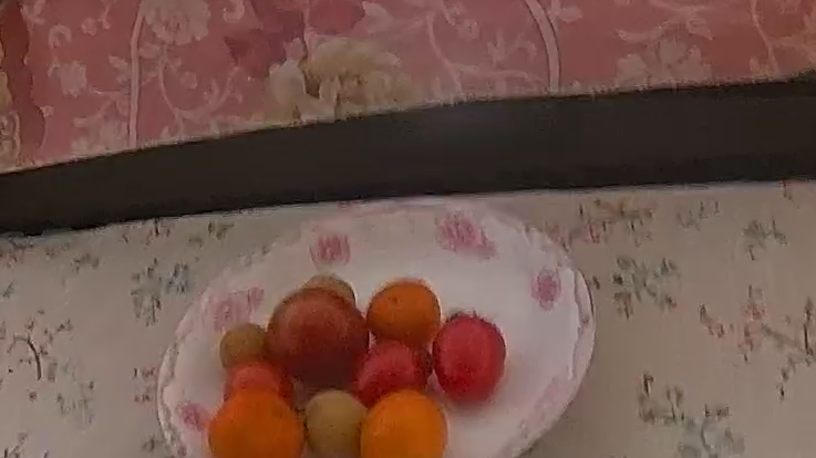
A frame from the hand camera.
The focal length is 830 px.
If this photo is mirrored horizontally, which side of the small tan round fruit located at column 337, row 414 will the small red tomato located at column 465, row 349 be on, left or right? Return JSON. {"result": "left"}
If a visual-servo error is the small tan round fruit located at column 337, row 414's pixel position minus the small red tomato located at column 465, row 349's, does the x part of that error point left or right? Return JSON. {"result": "left"}
